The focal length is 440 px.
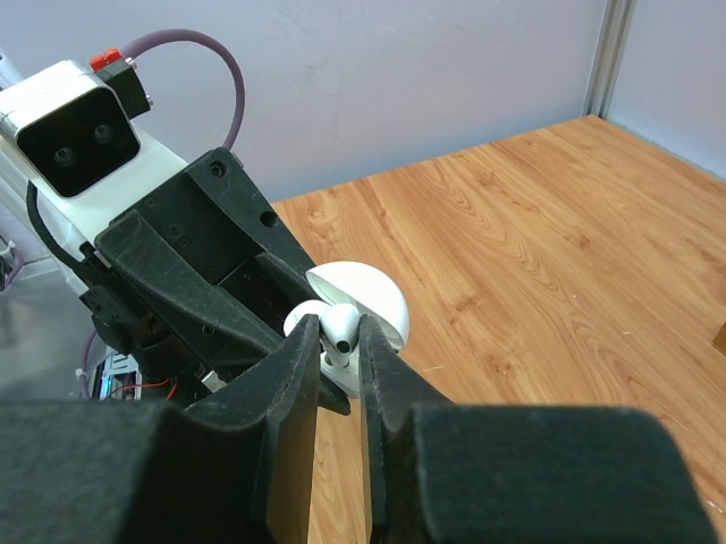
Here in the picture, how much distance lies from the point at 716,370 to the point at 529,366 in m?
0.17

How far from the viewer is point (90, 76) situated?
0.17m

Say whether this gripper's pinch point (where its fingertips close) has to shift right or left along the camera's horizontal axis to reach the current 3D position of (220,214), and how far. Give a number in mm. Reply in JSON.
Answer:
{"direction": "left", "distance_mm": 59}

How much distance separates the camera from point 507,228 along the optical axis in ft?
1.94

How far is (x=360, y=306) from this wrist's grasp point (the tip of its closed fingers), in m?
0.01

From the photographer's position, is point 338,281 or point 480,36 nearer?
point 338,281

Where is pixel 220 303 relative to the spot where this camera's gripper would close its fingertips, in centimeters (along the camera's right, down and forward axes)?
(-5.0, -0.6, 2.9)

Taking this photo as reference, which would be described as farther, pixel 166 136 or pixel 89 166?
pixel 166 136

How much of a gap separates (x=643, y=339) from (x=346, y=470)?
319 millimetres

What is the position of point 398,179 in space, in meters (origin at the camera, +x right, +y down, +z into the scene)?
(0.063, -0.145, 0.716)

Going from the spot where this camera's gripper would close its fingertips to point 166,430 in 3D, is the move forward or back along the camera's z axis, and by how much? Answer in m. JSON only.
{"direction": "back", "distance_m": 0.114}

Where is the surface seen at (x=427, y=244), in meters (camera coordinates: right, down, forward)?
(0.090, -0.033, 0.588)

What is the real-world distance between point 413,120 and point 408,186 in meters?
0.12

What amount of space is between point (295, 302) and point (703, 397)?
15.46 inches

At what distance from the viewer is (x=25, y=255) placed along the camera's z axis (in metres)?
0.66

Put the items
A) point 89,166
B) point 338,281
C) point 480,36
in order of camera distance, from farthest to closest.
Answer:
point 480,36 → point 89,166 → point 338,281

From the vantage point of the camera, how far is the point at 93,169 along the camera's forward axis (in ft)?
0.62

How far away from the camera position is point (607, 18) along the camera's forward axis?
71.8cm

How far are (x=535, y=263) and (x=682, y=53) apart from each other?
1.372 feet

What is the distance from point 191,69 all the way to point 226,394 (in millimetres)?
620

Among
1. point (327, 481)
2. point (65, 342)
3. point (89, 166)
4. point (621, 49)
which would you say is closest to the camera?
point (89, 166)

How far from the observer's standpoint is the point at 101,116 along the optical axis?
0.584 ft

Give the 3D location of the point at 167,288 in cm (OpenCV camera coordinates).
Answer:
(-7.8, 0.8, 17.8)

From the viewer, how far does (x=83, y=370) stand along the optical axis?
1.592 feet

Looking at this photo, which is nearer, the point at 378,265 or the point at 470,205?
the point at 378,265

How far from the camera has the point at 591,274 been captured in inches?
20.10

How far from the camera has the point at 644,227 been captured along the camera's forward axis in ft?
1.84
